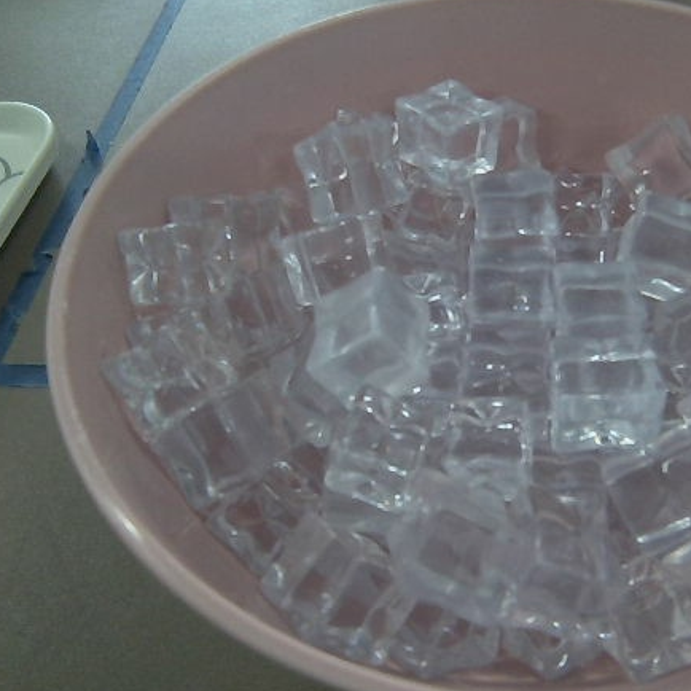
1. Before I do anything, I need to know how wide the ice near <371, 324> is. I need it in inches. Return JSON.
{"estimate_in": 1.0}
